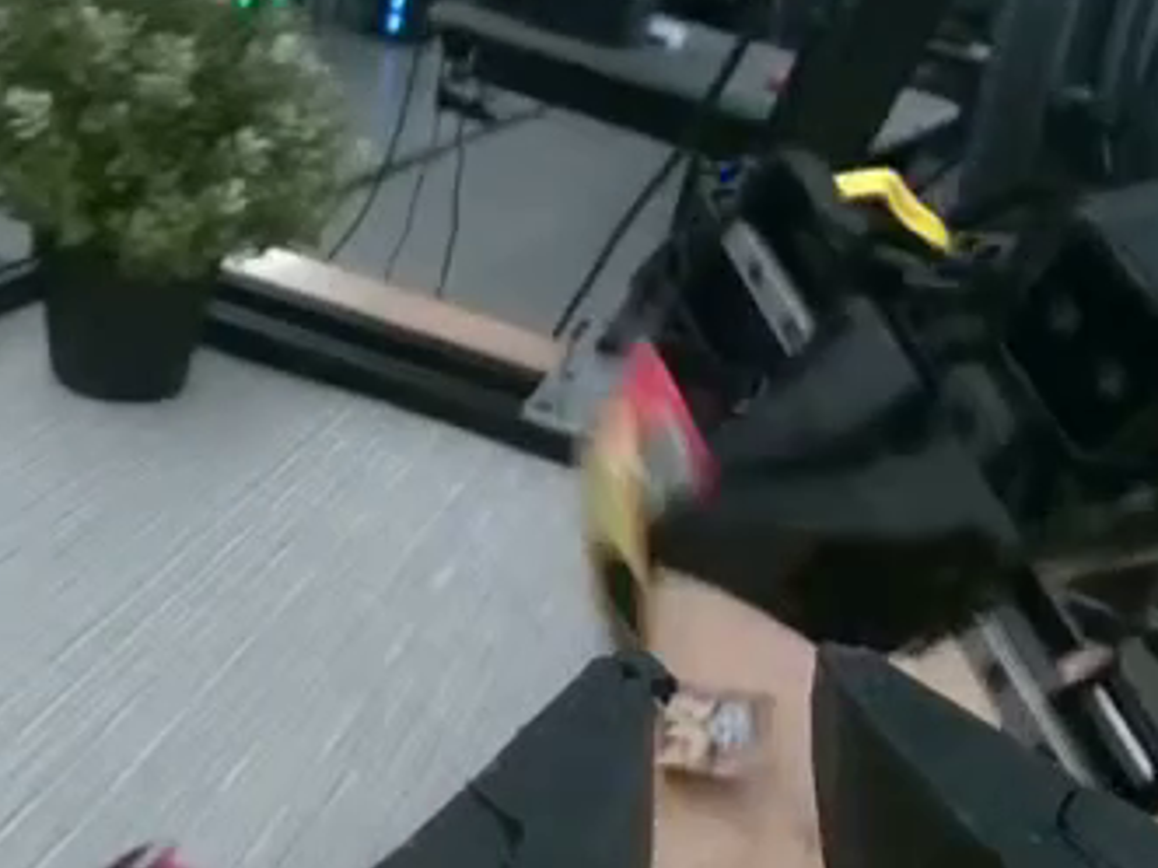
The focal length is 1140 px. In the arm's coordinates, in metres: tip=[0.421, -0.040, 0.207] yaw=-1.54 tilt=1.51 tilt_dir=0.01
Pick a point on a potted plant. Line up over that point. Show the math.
Potted plant: at (113, 85)
Where the gripper would land: below the picture
Error right in the picture ~ -0.208 m
Error up in the picture ~ 0.374 m
Picture right, in the arm's axes = (cos(yaw), sin(yaw)) = (cos(-1.54), sin(-1.54)) = (0.031, -1.000)
Picture up, in the arm's axes = (-sin(yaw), cos(yaw)) = (1.000, 0.031)
Move = error right * picture right + error up * picture up = -0.208 * (0.031, -1.000) + 0.374 * (1.000, 0.031) = (0.368, 0.220) m
Goal = tip + move = (0.421, -0.040) + (0.368, 0.220) = (0.789, 0.180) m
Length of the move = sqrt(0.368**2 + 0.220**2) = 0.429 m
Lined up to begin with (within 0.02 m)? 0.429 >= 0.02, so no
